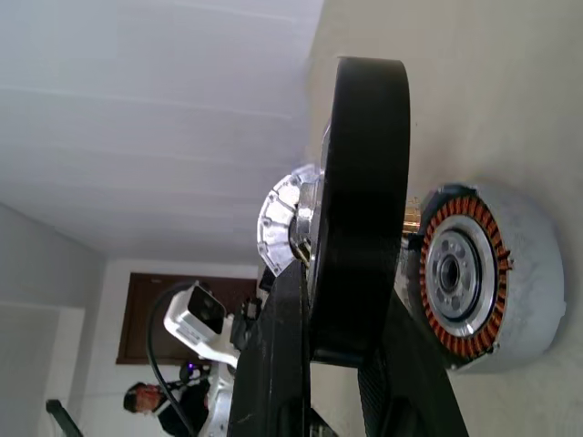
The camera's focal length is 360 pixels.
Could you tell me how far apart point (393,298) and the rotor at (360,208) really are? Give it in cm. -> Close to 3.1 cm.
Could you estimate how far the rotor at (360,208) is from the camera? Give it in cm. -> I'd estimate 6.0 cm.
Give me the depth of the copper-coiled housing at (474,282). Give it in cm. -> The copper-coiled housing at (474,282) sits about 16.3 cm away.
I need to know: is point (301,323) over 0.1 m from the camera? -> no
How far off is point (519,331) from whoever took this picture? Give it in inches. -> Its depth is about 5.7 in.
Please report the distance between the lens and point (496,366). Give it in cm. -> 16.0 cm from the camera.
